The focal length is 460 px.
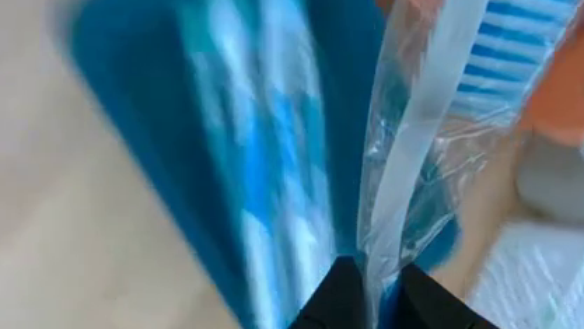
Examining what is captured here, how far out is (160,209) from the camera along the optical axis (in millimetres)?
257

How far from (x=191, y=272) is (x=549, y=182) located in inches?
9.71

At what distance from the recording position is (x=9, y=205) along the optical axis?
0.233m

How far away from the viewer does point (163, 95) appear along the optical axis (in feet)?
0.771

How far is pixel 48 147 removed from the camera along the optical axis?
236 mm

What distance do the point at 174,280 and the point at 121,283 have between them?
2.8 centimetres

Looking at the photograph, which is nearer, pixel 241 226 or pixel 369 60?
pixel 241 226

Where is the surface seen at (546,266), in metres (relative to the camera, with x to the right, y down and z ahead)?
(0.162, 0.065, 0.269)

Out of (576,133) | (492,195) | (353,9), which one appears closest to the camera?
(353,9)

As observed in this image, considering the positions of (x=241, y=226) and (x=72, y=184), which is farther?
(x=72, y=184)

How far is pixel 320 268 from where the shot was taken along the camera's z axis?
0.669 feet

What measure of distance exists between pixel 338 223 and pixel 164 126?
99 mm

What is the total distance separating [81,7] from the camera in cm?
17.6

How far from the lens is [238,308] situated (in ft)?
0.680

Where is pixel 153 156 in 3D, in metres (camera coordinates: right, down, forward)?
(-0.066, -0.004, 0.227)

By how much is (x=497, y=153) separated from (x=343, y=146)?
0.150 m

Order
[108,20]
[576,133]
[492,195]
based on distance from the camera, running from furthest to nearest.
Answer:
1. [492,195]
2. [576,133]
3. [108,20]

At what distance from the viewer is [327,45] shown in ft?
0.771

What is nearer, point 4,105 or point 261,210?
point 261,210

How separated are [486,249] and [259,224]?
21.2 centimetres

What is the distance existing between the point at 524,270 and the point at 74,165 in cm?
27.6

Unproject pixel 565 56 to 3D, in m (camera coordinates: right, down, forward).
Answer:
(0.183, -0.072, 0.291)

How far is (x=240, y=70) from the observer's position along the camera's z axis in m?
0.210
